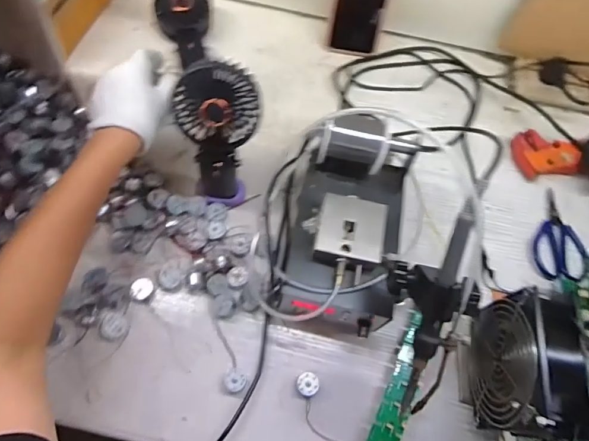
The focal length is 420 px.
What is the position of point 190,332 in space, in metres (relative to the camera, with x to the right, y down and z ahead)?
(-0.111, 0.119, 0.441)

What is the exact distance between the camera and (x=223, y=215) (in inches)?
19.77

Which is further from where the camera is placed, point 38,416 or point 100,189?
point 100,189

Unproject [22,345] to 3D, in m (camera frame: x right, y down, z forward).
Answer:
(-0.211, 0.097, 0.312)

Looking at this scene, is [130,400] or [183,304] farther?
[183,304]

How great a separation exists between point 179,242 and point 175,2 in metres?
0.360

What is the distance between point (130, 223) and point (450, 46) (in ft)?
1.772

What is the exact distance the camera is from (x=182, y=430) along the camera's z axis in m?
0.401

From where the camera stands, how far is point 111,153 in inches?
14.91

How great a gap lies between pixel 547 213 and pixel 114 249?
21.23 inches

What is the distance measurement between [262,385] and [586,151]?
19.81 inches

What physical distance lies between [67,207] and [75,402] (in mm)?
195

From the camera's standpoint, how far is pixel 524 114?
0.644m

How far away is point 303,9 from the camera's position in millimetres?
645

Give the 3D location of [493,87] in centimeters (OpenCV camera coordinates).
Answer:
(28.9, -19.4, 63.8)

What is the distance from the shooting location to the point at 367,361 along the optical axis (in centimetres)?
45.8

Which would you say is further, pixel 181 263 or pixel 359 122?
pixel 181 263

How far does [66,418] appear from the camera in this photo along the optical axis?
1.269ft

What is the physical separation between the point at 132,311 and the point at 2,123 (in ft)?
0.859

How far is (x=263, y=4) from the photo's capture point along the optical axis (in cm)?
65.3

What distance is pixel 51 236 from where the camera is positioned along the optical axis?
0.334m

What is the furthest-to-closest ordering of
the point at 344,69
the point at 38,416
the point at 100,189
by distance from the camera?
the point at 344,69, the point at 100,189, the point at 38,416

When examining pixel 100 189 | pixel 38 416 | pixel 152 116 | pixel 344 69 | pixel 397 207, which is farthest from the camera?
pixel 344 69
